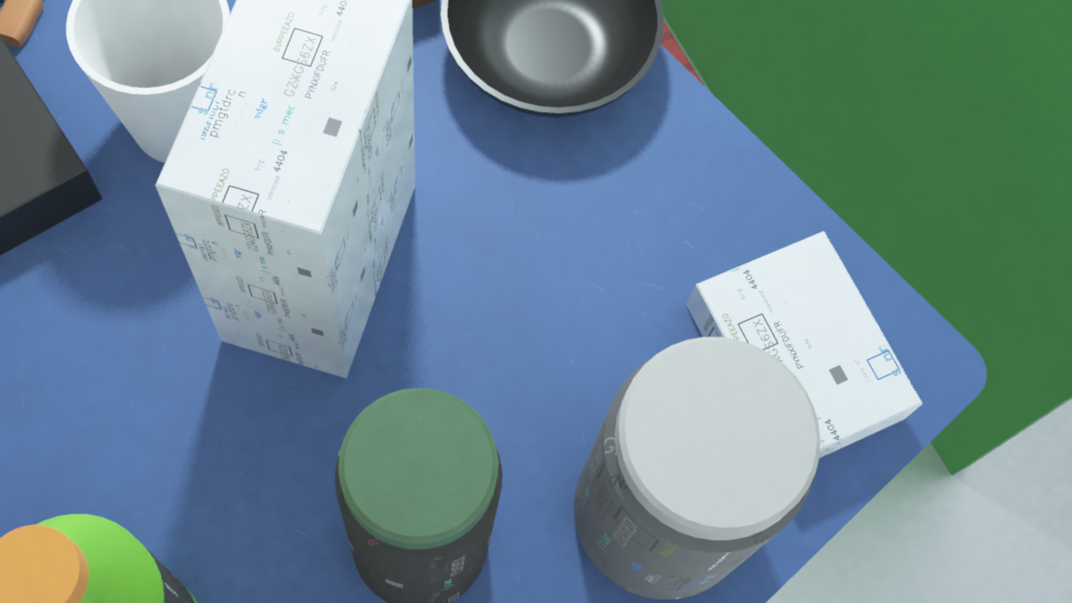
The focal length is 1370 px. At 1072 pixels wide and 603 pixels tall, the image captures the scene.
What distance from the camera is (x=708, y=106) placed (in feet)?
2.310

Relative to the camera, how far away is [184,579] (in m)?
0.600

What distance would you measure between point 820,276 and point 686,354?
0.161 m

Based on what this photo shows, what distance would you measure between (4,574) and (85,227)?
0.848 feet

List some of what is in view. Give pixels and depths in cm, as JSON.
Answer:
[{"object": "box", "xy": [296, 172], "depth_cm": 48.9}, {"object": "bowl", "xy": [554, 50], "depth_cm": 70.4}]

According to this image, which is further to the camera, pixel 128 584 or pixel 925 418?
pixel 925 418

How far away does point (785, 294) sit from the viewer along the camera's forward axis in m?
0.640

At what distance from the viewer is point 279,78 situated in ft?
1.646

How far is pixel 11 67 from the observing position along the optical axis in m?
0.645

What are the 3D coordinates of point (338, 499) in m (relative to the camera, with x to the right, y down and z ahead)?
(-0.070, 0.071, 0.489)

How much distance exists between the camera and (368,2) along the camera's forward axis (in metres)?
0.516

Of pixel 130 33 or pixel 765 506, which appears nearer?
pixel 765 506

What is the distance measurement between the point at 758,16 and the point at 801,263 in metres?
0.697

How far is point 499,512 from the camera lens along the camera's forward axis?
621mm

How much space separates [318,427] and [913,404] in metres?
0.272

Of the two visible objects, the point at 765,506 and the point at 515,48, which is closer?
the point at 765,506

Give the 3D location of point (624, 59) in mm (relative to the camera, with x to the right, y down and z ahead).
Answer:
(45, -123, 698)

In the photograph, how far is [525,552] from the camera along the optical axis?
61.6 cm
